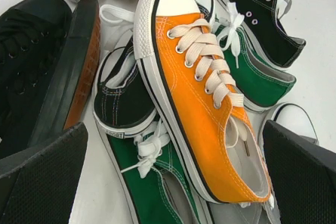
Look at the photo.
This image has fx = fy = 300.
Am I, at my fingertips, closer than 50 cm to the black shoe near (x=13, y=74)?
yes
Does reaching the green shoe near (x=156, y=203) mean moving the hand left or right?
The lateral correction needed for the green shoe near (x=156, y=203) is to the left.
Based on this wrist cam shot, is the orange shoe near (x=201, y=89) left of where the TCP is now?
no
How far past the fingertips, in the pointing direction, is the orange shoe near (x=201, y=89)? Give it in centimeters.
The approach depth from the fingertips to the orange shoe near (x=201, y=89) is about 11 cm.
